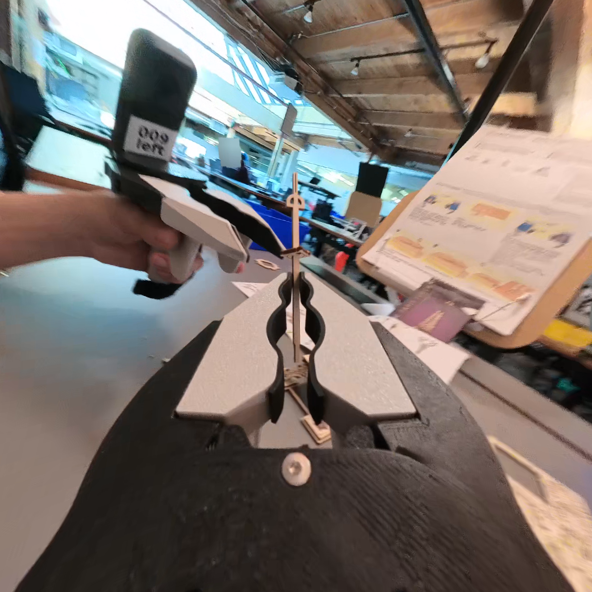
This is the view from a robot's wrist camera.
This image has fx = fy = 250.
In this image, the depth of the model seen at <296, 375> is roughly 250 millimetres.
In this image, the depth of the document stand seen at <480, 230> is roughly 467 millimetres.
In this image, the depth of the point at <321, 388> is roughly 70 millimetres.
